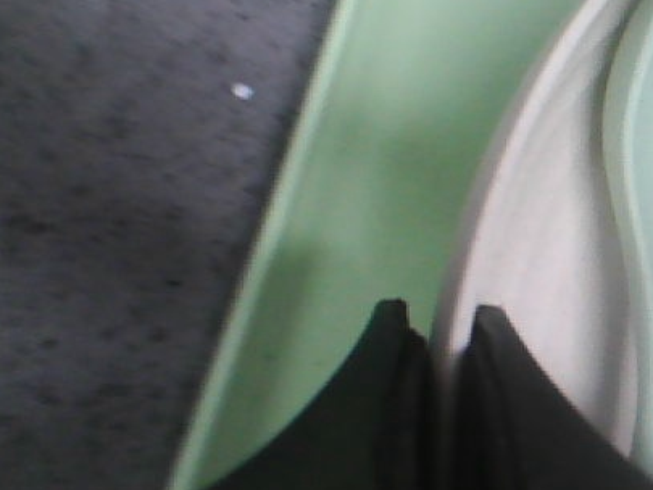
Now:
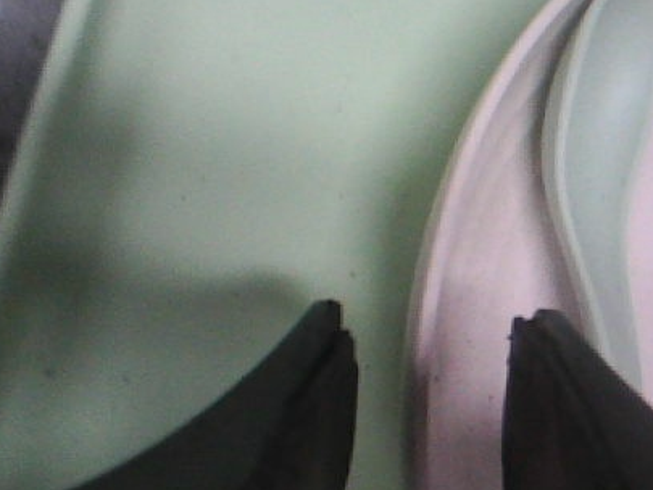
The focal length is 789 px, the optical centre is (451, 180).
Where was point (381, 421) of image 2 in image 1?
hidden
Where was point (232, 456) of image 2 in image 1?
on the gripper
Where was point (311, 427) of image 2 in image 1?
on the gripper
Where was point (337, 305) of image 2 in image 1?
on the gripper
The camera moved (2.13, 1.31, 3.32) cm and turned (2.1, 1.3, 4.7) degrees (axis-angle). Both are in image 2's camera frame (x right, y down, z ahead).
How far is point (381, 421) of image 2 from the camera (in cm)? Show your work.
Same point in image 1: hidden, so can't triangulate
Estimated depth: about 15.1 cm
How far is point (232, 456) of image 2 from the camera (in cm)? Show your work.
Same point in image 1: it moves with the camera, so can't triangulate
Estimated depth: about 7.5 cm
